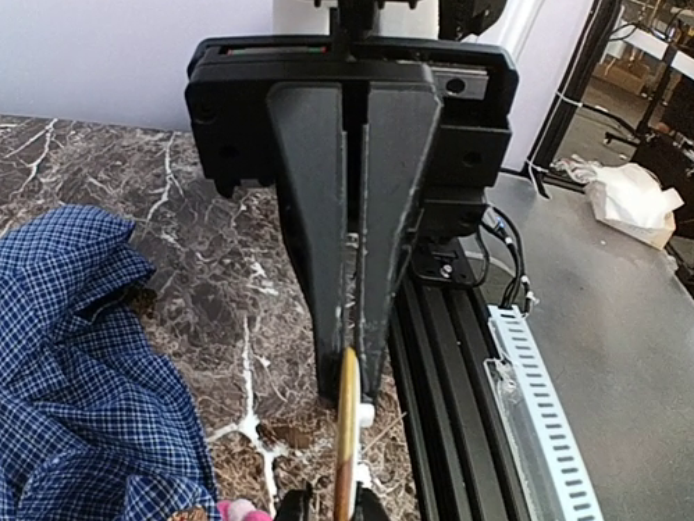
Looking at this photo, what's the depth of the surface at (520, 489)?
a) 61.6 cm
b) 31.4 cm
b
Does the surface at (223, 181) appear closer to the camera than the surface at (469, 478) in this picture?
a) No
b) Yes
b
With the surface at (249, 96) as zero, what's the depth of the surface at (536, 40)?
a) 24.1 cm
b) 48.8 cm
b
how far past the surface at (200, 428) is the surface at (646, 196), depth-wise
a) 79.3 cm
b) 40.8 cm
b
